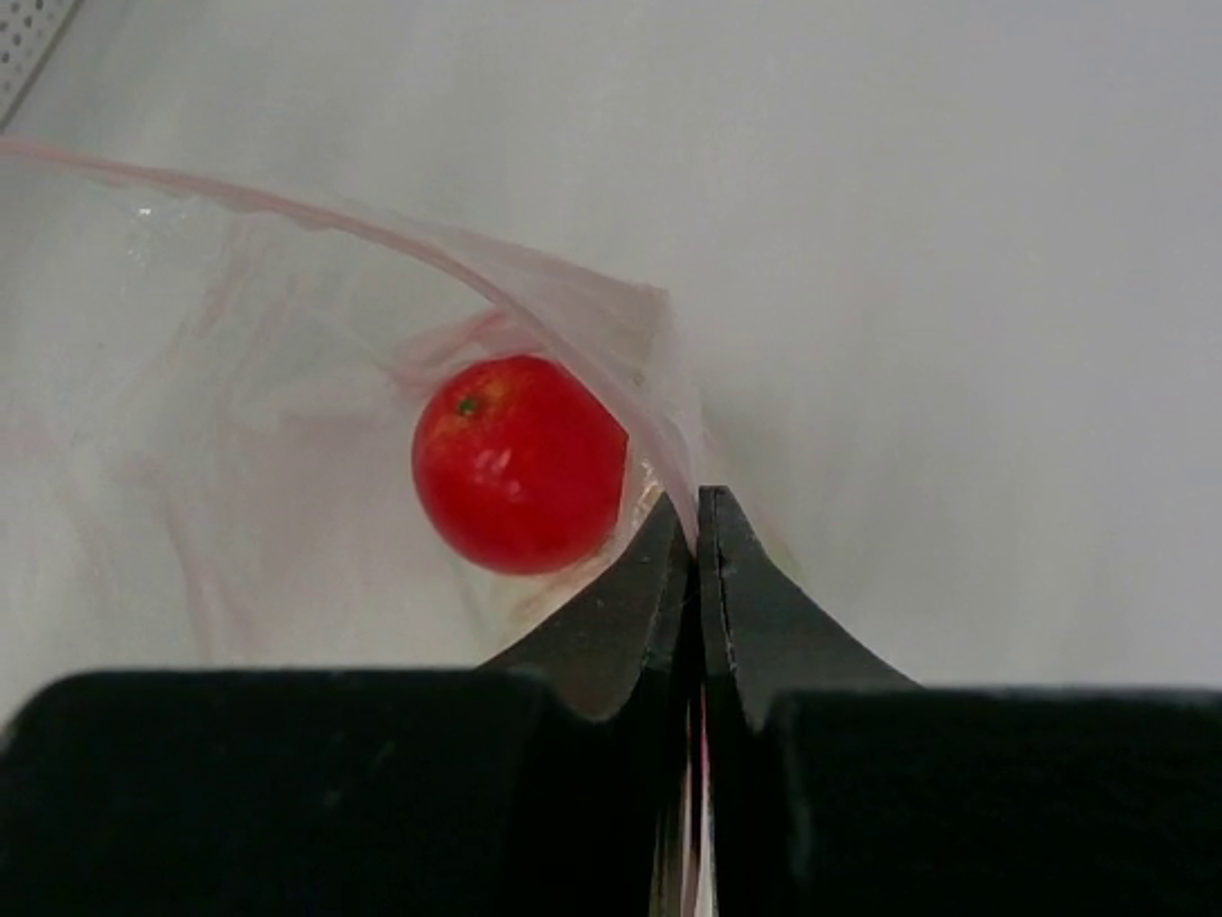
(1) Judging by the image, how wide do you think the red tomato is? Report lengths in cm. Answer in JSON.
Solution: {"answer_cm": 7.9}
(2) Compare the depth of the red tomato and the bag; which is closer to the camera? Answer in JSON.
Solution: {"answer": "red tomato"}
